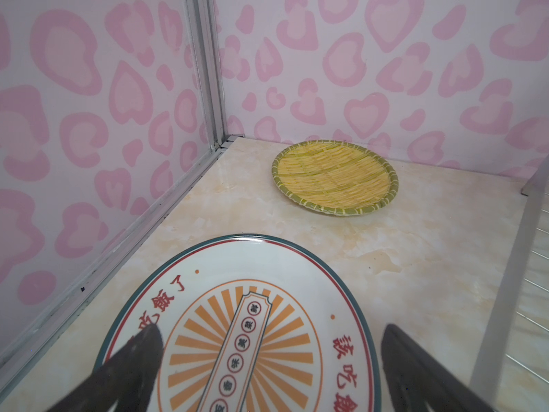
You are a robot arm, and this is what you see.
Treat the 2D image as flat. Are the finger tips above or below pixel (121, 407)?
The finger tips appear above pixel (121, 407) in the 2D image.
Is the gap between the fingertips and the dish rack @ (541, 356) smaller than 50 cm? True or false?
true
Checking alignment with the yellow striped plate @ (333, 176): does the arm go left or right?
Should be right.
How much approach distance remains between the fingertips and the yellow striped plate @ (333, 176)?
Roughly 27.5 cm ahead of the tips.
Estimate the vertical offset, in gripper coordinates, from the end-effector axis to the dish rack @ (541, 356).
Go 9.3 cm down.
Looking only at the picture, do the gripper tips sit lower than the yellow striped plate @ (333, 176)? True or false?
True.
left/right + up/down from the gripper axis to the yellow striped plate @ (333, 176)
Shift 10.4 cm right and 3.4 cm down.
